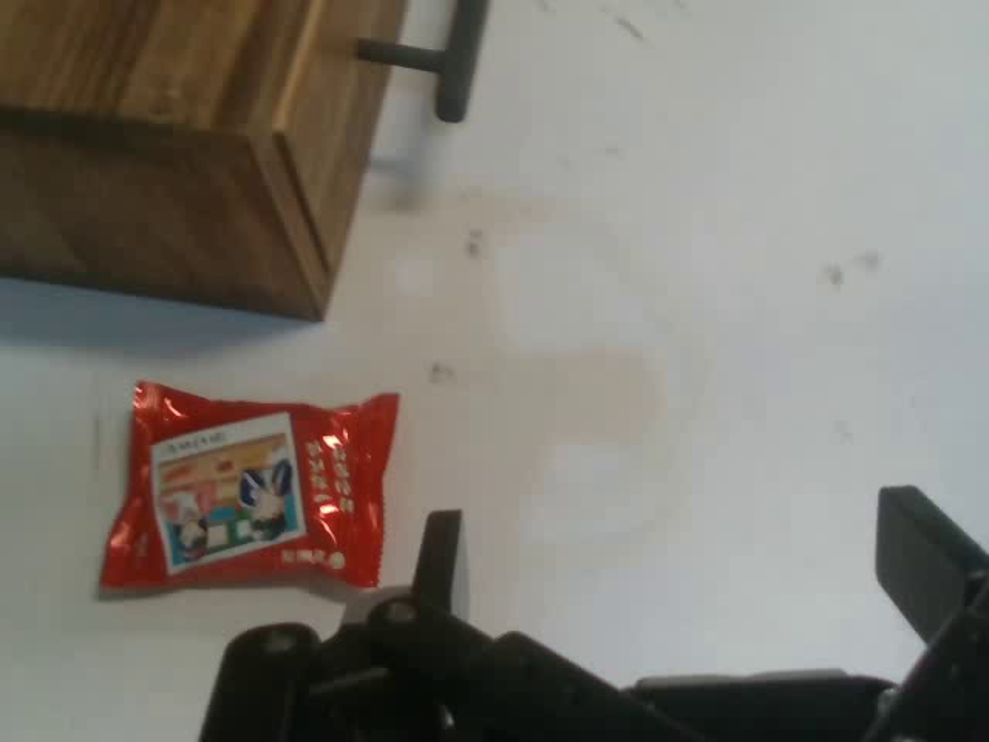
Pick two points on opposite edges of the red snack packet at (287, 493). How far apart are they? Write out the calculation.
True size: about 10.5 cm
Edge pixels: (128, 485), (382, 498)
Size in the image = sqrt((382 - 128)^2 + (498 - 485)^2) = 254 px
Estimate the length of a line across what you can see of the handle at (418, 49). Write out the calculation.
True size: about 5.3 cm
Edge pixels: (364, 38), (474, 62)
Size in the image = sqrt((474 - 364)^2 + (62 - 38)^2) = 113 px
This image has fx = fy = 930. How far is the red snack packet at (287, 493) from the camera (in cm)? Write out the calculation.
Distance = focal length * true size / size in the image = 930 * 10.5 / 254 = 38.4 cm
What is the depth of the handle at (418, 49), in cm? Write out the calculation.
Distance = focal length * true size / size in the image = 930 * 5.3 / 113 = 43.6 cm
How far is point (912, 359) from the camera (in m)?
0.437
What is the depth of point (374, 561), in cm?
38.4
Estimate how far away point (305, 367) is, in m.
0.431
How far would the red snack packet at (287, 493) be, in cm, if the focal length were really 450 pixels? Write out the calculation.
Distance = focal length * true size / size in the image = 450 * 10.5 / 254 = 18.6 cm
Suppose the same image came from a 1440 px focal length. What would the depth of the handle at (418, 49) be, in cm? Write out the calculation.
Distance = focal length * true size / size in the image = 1440 * 5.3 / 113 = 67.5 cm
